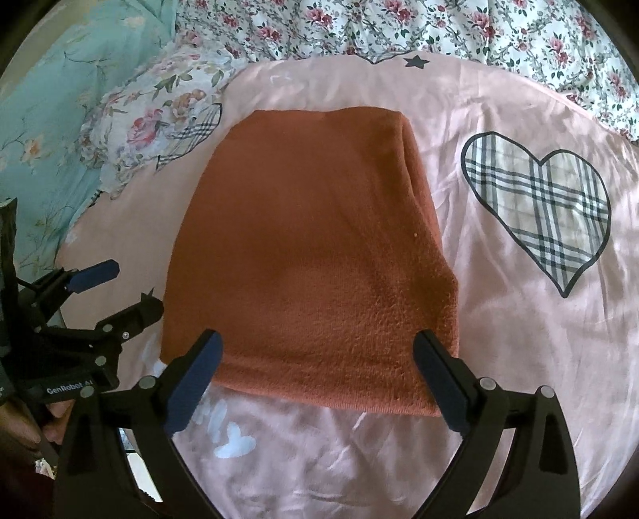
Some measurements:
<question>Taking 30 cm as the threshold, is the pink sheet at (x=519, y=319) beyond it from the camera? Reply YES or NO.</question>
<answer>NO</answer>
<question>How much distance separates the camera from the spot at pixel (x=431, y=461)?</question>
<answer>Approx. 11.5 cm</answer>
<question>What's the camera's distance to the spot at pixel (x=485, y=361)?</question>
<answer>Approx. 13.5 cm</answer>
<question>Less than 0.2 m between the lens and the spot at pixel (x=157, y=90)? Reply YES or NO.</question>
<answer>NO</answer>
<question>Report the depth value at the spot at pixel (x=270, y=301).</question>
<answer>Approx. 16.1 cm</answer>
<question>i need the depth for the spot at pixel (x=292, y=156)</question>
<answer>Approx. 21.9 cm</answer>
